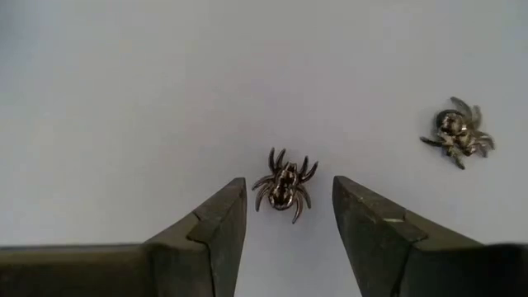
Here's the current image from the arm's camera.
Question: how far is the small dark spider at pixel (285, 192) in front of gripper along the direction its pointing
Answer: 1.5 centimetres

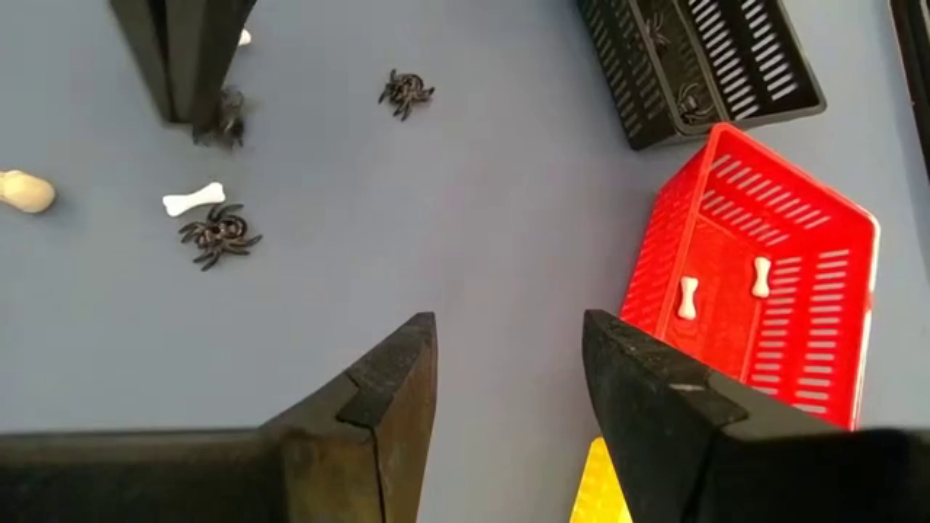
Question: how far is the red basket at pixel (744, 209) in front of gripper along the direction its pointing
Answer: 17.8 centimetres

